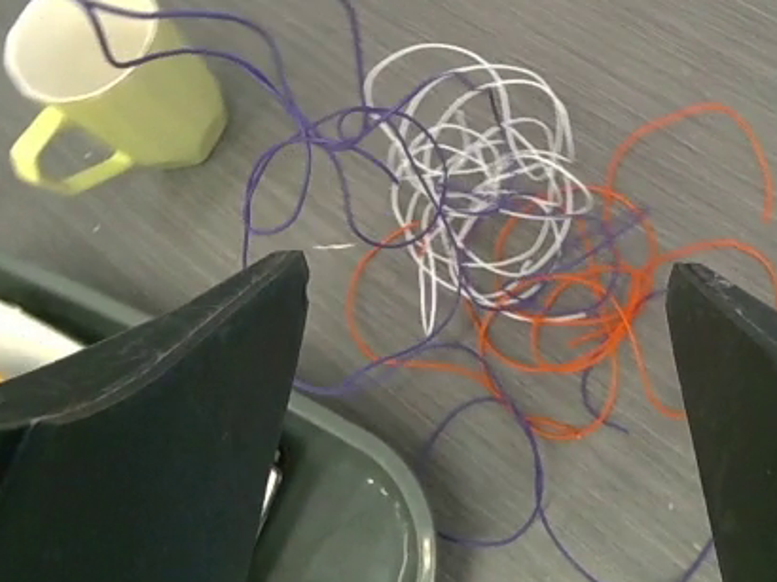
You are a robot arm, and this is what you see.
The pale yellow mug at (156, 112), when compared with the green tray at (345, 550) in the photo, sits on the left.
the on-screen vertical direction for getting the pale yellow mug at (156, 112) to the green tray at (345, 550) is down
